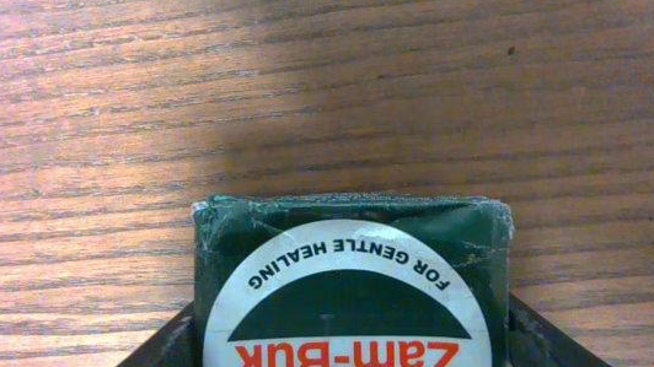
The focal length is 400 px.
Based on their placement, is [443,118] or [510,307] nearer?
[510,307]

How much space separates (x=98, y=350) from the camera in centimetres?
10.5

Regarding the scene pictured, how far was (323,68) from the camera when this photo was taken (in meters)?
0.104

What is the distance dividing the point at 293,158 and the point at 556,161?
0.218ft

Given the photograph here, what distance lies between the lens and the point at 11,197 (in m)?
0.108

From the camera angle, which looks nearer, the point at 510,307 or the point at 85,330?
the point at 510,307

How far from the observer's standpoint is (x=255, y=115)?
104 mm

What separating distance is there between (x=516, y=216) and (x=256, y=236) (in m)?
0.065

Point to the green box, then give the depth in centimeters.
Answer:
(353, 309), 7.3 centimeters

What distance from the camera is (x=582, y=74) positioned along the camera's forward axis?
99 mm

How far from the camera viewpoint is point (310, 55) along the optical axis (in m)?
0.104

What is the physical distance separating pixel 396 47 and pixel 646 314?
0.091 metres

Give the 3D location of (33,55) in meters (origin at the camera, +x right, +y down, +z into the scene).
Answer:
(-0.079, -0.035, 0.110)

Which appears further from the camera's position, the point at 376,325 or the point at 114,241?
the point at 114,241

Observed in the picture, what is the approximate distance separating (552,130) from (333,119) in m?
0.055

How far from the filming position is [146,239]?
0.105m

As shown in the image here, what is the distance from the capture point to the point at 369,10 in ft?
0.339

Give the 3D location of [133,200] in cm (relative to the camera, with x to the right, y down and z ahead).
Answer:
(-5.1, 0.5, 10.6)
